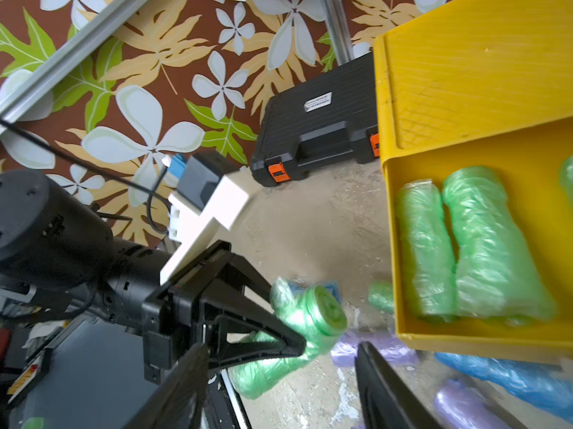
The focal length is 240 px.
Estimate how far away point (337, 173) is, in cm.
53.1
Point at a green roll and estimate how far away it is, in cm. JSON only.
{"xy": [500, 289], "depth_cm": 15.4}
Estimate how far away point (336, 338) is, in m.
0.174
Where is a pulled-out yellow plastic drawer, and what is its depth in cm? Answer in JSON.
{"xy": [486, 70], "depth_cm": 20.5}
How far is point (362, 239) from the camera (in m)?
0.425
